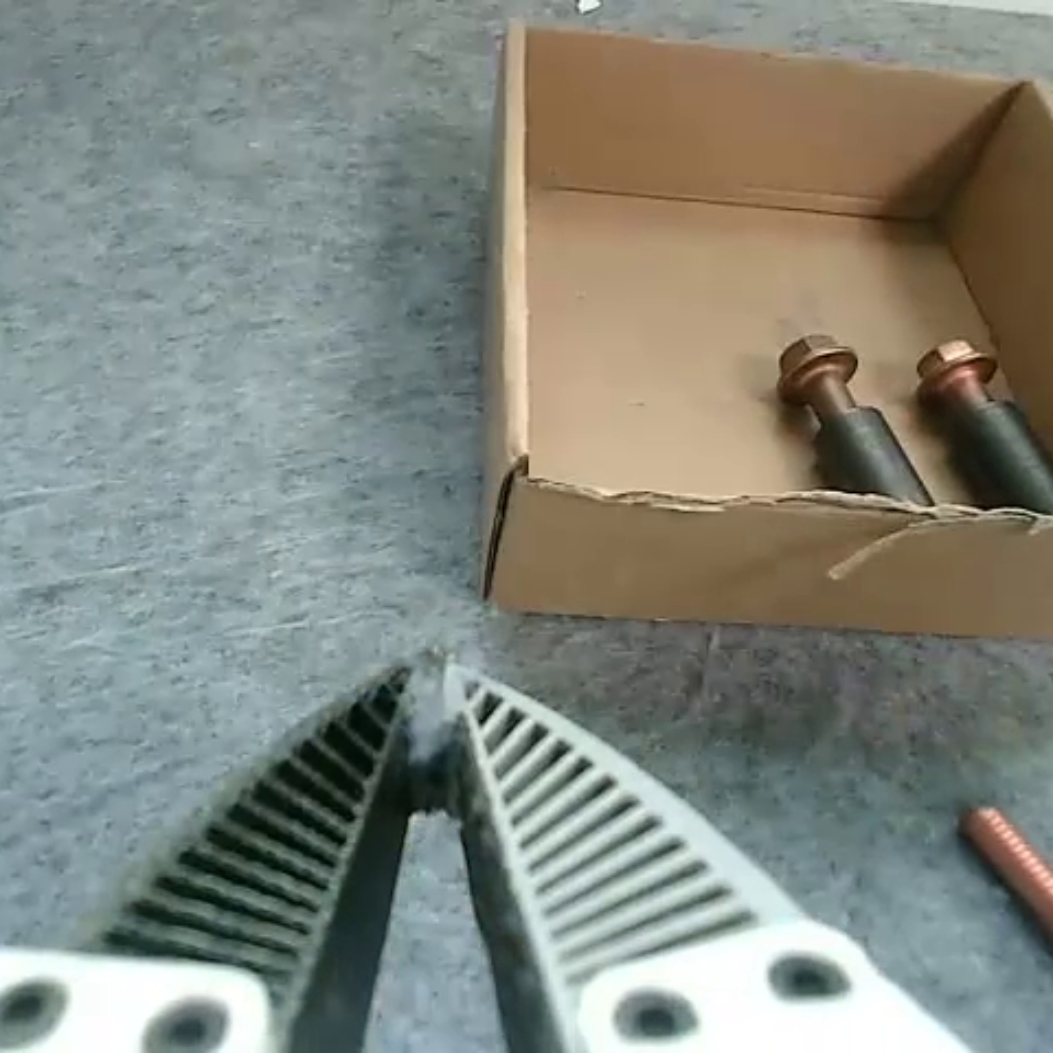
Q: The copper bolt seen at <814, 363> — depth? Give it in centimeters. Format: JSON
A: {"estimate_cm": 24.8}
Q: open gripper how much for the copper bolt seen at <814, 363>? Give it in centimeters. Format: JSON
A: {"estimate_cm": 1.8}
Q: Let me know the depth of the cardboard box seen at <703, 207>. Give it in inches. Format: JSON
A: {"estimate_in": 12.1}
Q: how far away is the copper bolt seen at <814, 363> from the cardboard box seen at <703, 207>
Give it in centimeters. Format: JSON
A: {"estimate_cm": 8.4}
